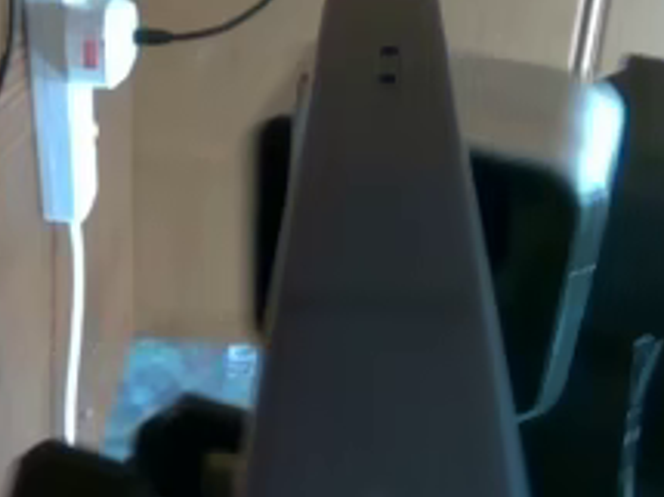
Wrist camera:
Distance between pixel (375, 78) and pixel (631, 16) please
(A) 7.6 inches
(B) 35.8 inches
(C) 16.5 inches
(B) 35.8 inches
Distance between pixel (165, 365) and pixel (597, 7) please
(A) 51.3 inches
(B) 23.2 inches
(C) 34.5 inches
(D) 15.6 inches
(B) 23.2 inches
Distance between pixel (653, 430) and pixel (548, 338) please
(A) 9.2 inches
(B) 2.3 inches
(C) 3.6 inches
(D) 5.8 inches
(C) 3.6 inches
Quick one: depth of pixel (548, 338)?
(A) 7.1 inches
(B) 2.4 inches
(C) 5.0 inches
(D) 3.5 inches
(C) 5.0 inches
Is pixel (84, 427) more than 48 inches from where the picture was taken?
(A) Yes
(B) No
(B) No
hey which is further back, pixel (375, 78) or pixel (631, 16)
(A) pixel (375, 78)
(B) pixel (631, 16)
(B) pixel (631, 16)
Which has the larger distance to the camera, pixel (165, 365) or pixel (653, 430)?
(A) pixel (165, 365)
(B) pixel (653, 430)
(A) pixel (165, 365)
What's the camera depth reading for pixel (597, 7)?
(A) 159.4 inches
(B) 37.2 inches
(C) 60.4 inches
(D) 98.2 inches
(B) 37.2 inches
